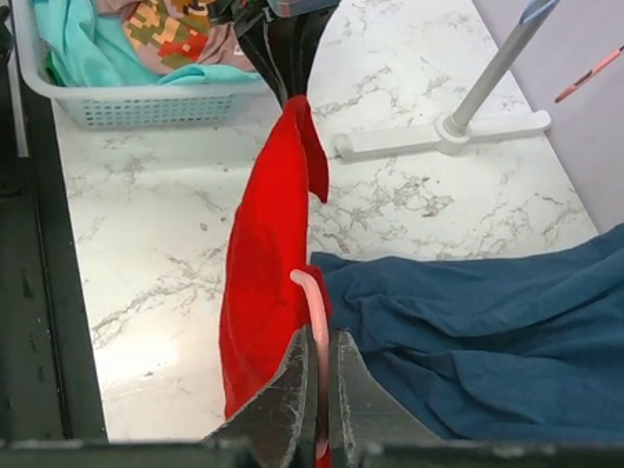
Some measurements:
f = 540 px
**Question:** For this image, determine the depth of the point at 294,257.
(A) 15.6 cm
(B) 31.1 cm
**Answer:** B

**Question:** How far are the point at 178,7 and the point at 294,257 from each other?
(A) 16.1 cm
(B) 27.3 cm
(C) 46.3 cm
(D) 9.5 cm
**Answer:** C

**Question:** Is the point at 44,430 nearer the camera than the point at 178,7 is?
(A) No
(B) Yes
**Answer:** B

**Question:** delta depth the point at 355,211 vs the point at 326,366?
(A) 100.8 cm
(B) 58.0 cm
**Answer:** B

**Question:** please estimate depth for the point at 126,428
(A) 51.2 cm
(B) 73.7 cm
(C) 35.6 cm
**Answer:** A

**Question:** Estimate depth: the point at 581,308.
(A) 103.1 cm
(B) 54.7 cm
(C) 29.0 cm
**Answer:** B

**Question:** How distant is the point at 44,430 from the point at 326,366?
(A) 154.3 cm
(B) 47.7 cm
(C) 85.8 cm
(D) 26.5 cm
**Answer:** B

